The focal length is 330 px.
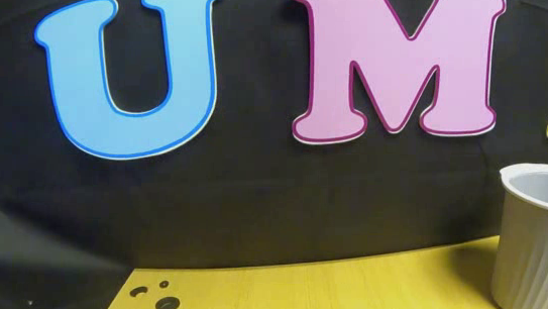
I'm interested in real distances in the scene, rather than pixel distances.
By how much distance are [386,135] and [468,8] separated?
0.251m

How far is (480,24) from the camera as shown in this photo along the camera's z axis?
0.357 metres

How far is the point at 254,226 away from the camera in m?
0.513

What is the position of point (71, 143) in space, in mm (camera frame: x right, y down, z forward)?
(-333, -29, 451)

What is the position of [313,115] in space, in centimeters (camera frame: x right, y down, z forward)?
(5.2, -6.0, 43.0)

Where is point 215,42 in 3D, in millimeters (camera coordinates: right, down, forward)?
(-80, -163, 391)

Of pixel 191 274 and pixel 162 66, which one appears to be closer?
pixel 162 66

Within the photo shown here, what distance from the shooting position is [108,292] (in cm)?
59.0

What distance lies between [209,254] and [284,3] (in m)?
0.469

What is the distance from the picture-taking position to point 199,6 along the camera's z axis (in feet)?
1.203

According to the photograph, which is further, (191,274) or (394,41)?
(191,274)

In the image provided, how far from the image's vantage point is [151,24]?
0.381m

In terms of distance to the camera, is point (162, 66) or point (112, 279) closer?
point (162, 66)

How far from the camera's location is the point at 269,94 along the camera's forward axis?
16.60 inches

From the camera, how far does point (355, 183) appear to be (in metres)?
0.474

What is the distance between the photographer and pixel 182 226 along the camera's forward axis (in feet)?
1.692

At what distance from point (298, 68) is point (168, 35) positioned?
18.0cm

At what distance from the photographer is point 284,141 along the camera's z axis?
44.9 centimetres

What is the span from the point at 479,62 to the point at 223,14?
359 mm

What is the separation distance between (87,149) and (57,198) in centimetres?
15.2

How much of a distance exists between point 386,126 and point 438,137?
9.1 cm
